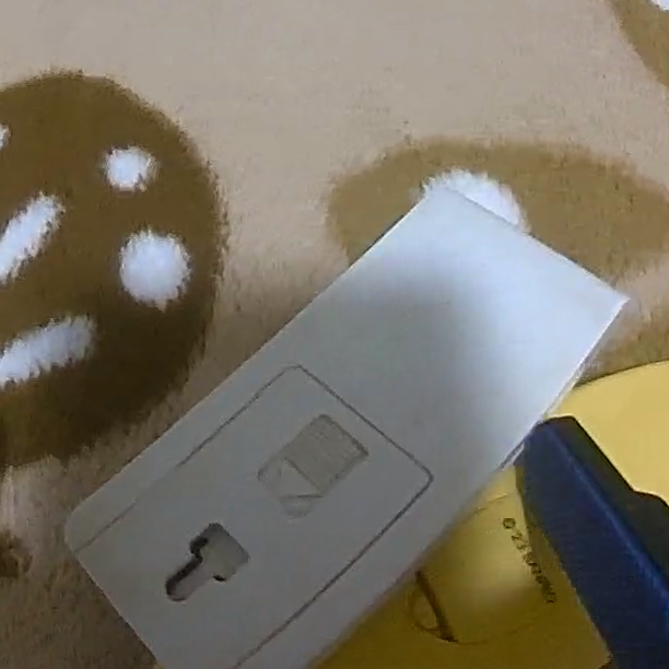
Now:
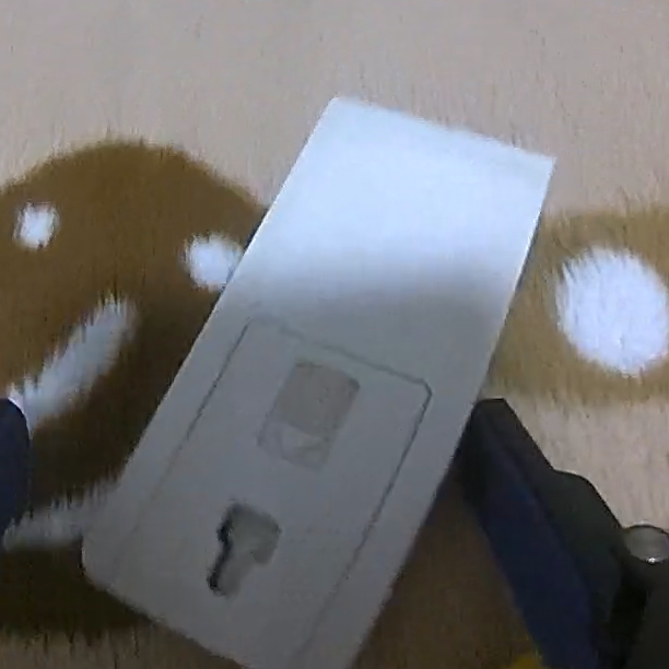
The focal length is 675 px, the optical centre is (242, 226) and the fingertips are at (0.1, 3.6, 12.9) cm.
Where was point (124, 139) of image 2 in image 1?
[65, 72]
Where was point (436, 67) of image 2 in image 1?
[340, 22]
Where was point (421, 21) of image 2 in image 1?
out of view
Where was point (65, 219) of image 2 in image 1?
[13, 134]
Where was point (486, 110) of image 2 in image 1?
[379, 60]
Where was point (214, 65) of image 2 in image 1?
[150, 14]
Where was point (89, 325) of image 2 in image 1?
[22, 216]
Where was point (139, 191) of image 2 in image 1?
[74, 114]
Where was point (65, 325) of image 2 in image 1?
[4, 217]
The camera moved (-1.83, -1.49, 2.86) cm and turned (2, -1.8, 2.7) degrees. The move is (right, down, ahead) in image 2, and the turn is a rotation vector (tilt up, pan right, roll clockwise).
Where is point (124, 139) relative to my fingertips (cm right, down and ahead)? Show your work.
In image 1: (65, 72)
Lens distortion: too large to triangulate
Depth by eye ≈ 16.9 cm
Right of the camera = (x - centre x) · depth / focal length = (124 - 242) · 16.9 / 675 = -3.0 cm
Down from the camera = (y - centre y) · depth / focal length = (139 - 226) · 16.9 / 675 = -2.2 cm
Offset = (right, down, depth) - fingertips = (-3.0, -2.2, 16.9) - (0.1, 3.6, 12.9) = (-3.1, -5.8, 4.0) cm
Would the fingertips close on that exact spot? no
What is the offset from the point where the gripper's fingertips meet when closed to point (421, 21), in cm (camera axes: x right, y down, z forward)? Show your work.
In image 1: out of view, so can't triangulate
Depth by eye ≈ 17.7 cm
Right of the camera ≈ 5.0 cm
Down from the camera ≈ -5.7 cm
Offset = (right, down, depth) - fingertips = (5.0, -5.7, 17.7) - (0.1, 3.6, 12.9) = (4.9, -9.3, 4.8) cm
Would the fingertips close on that exact spot? no
